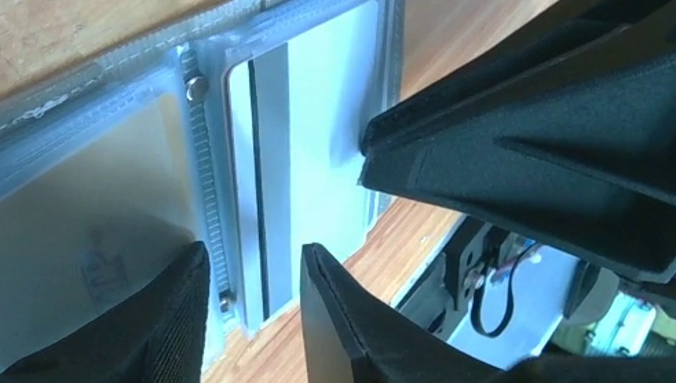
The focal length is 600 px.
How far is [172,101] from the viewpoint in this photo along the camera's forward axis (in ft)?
0.38

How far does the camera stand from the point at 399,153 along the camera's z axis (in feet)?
0.53

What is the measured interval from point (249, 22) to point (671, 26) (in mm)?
89

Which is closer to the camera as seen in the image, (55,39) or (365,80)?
(55,39)

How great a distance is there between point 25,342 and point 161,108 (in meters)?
0.05

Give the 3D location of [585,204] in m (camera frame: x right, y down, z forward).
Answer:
(0.065, 0.003, 0.168)

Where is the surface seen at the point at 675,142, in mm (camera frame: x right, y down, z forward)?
(79, -12, 154)

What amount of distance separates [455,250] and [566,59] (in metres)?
0.20

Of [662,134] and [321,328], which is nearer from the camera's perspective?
[321,328]

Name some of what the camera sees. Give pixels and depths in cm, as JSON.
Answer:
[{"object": "tan credit card", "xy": [58, 230], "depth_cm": 10.4}]

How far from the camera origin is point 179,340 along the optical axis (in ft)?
0.31

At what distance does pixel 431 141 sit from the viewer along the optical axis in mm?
156

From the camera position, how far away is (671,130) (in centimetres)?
15.2

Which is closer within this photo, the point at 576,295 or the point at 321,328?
the point at 321,328

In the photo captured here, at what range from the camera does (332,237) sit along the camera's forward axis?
189 mm

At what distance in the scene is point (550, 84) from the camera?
5.69 inches

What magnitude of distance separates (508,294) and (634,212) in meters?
0.23

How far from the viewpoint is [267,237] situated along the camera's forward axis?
0.16 metres
